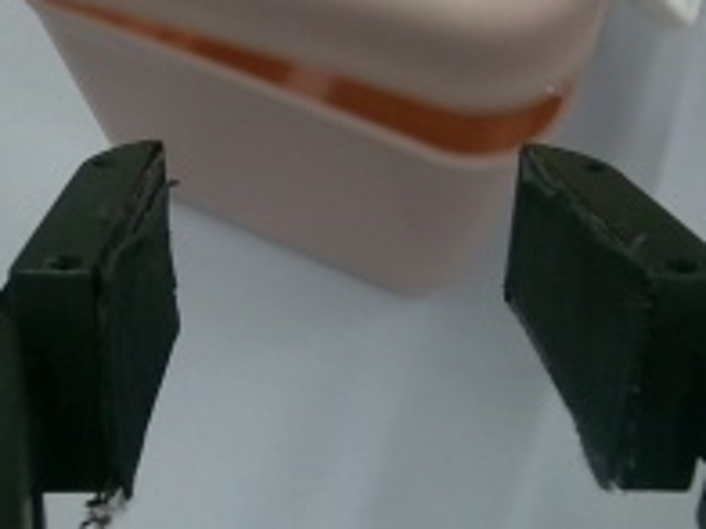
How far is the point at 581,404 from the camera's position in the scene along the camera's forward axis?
0.316 feet

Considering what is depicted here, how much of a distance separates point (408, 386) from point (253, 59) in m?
0.151

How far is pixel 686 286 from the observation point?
7.9cm

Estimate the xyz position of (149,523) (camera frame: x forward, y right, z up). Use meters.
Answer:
(0.275, -0.072, -0.091)

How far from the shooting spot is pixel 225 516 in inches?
10.93

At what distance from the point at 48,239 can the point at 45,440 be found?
0.069ft

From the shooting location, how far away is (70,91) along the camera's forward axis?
32.9 centimetres

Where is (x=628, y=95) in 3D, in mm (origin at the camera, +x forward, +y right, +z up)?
(342, 118, 73)

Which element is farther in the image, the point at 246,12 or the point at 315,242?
the point at 315,242

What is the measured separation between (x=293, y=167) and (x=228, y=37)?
61 millimetres

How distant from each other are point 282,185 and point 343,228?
2.8cm

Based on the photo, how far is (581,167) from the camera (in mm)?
103

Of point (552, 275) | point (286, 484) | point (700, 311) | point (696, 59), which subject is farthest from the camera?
point (696, 59)

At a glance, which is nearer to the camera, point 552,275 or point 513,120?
point 552,275

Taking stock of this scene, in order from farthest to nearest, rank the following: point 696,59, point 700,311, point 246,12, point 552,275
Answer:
point 696,59, point 246,12, point 552,275, point 700,311

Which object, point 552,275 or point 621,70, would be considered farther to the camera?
point 621,70

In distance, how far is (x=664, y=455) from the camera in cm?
8.7

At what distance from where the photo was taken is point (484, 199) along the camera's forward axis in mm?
225

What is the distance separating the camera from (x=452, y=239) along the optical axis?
9.94 inches

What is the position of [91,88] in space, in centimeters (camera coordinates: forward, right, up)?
(24.5, -8.5, 5.7)

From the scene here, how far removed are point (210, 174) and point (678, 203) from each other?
0.190m

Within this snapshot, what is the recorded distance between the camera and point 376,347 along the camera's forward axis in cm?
30.0

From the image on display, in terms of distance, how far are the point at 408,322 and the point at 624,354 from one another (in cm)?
21.9
